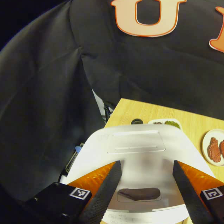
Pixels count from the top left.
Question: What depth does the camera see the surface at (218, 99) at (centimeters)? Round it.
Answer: 38 cm

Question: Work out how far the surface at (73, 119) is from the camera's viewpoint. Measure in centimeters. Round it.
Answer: 82 cm

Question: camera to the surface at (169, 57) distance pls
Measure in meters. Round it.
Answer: 0.41 m

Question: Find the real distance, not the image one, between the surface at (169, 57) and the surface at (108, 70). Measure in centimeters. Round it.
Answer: 42 cm

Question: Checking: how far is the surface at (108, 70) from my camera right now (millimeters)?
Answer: 724 mm

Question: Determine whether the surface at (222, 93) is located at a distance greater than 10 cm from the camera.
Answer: yes

